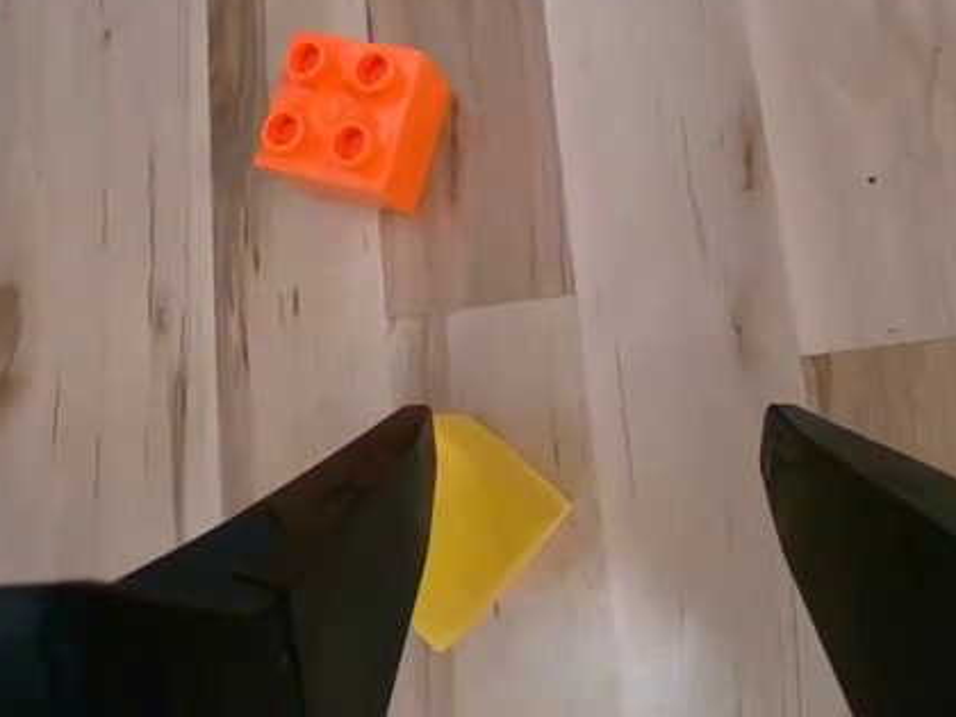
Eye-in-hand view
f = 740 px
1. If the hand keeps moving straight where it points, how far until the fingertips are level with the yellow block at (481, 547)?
0.009 meters
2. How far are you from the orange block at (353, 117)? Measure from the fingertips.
0.091 meters
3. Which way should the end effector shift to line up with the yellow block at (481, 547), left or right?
left
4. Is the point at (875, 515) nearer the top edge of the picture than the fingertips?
no
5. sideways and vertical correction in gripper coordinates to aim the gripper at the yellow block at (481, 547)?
left: 0.020 meters and down: 0.028 meters
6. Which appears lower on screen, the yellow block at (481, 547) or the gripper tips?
the yellow block at (481, 547)
